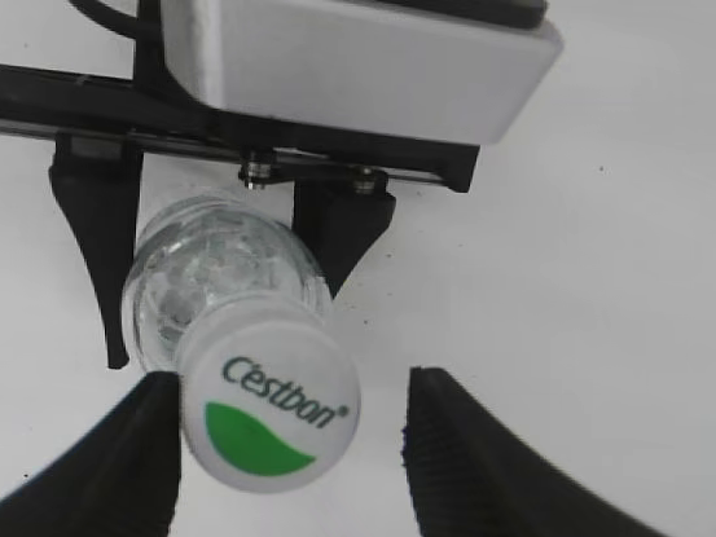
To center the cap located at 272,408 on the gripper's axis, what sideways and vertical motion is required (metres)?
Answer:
Left 0.004 m; up 0.016 m
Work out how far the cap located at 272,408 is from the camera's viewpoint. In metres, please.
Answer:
0.098 m
